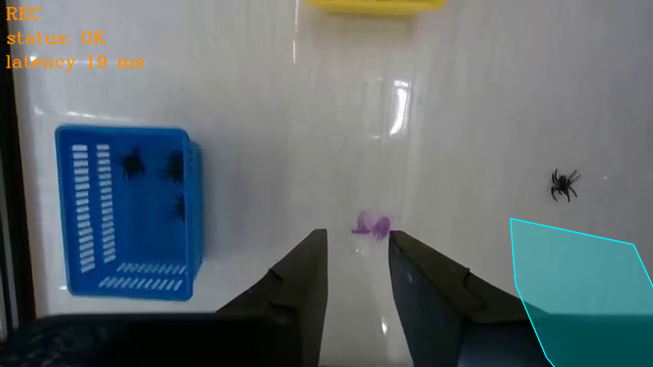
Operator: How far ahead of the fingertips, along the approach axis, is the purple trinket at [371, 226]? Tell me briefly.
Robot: Still 205 millimetres.
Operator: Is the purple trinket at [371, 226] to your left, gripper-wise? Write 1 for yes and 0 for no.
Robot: 0
